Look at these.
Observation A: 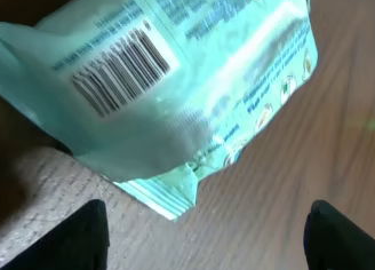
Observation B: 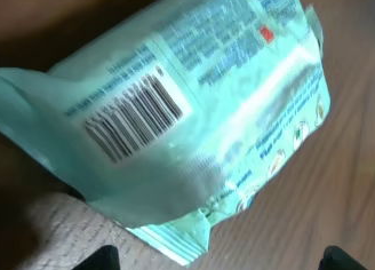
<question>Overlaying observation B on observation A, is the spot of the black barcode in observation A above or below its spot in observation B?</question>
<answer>above</answer>
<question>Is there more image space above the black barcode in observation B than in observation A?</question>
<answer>yes</answer>
